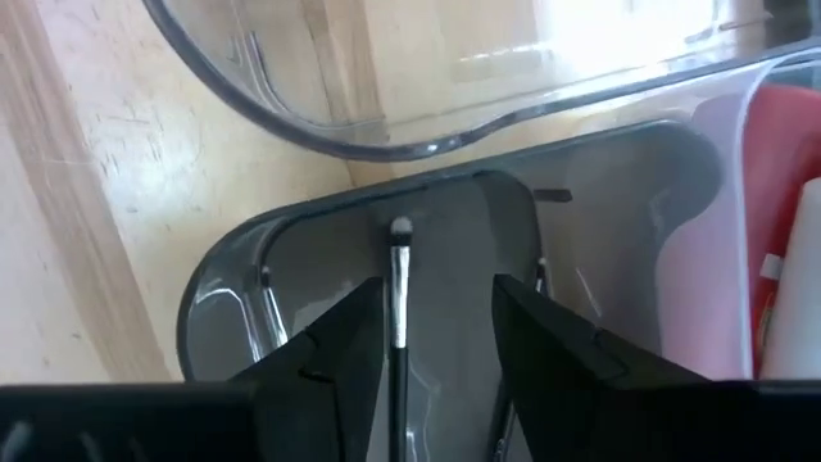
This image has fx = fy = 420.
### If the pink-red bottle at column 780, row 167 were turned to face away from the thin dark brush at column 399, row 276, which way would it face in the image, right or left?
right

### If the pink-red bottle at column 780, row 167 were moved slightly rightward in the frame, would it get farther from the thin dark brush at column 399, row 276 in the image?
yes

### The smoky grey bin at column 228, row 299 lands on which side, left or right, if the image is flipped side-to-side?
right

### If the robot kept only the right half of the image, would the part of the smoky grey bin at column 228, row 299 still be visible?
no

